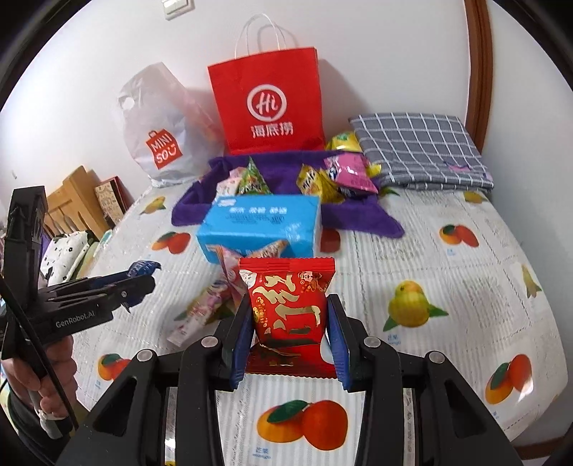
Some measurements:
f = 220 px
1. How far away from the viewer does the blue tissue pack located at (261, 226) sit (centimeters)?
25.8
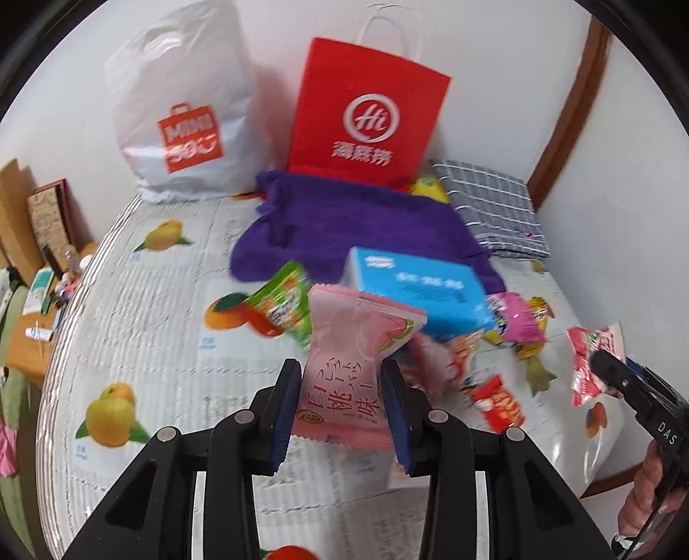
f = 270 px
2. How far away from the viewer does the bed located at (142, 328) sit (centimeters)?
20.8
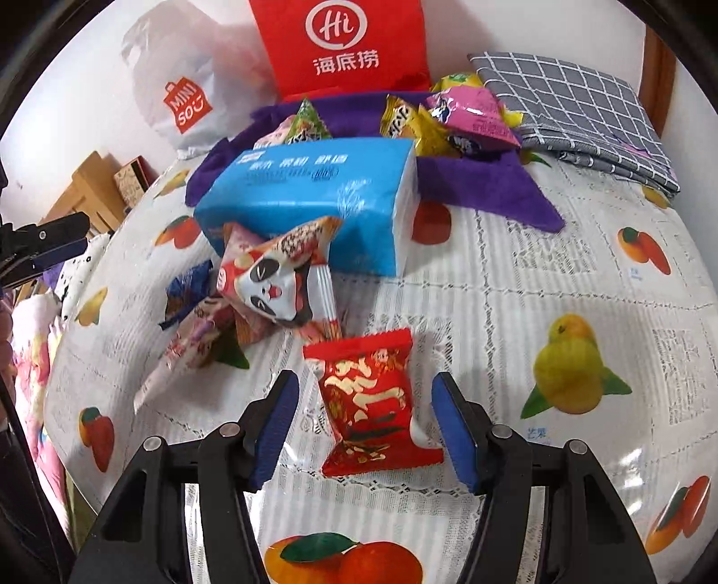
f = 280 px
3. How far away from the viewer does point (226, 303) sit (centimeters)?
15.9
